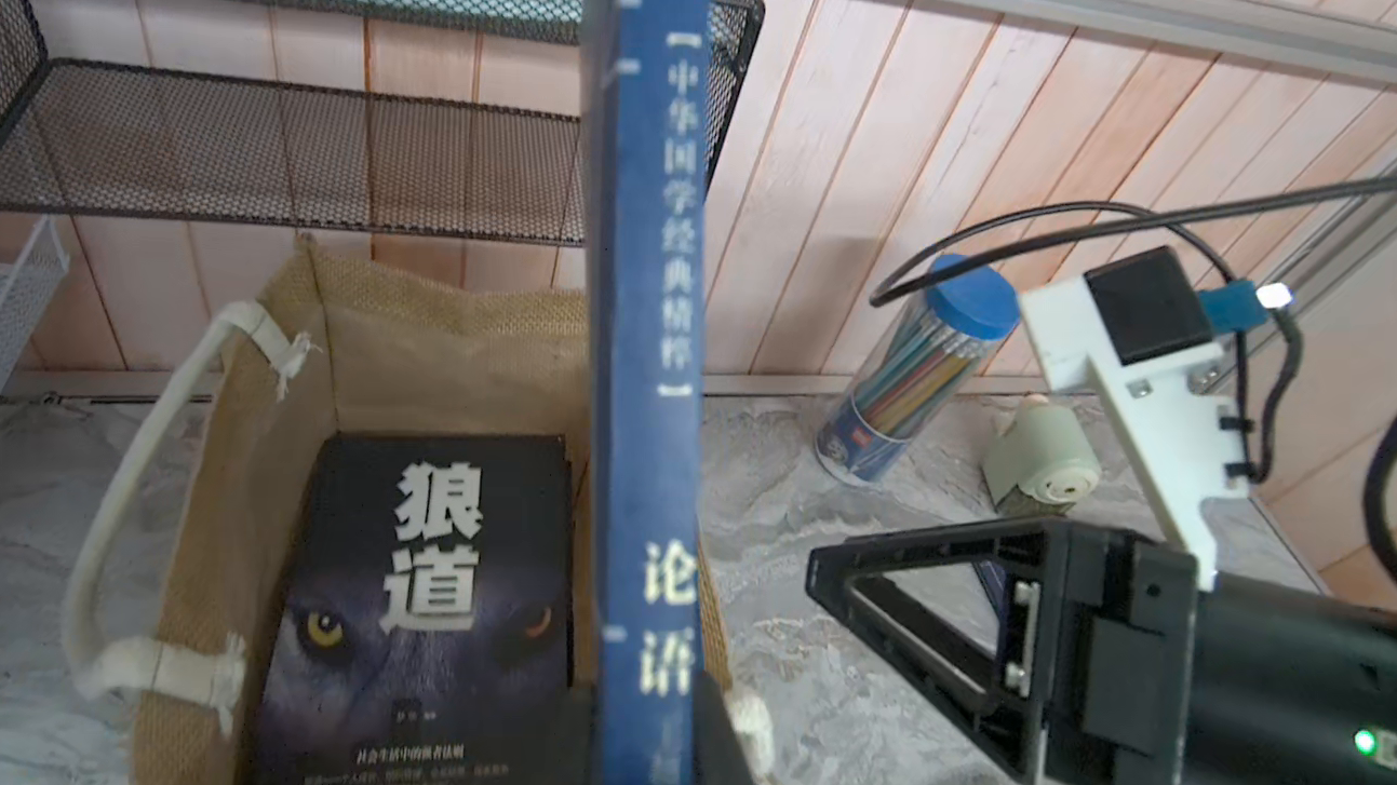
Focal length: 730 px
Need the farther of the blue-lidded pencil jar and the book at (417, 678) from the camera. Reply in plain English.
The blue-lidded pencil jar.

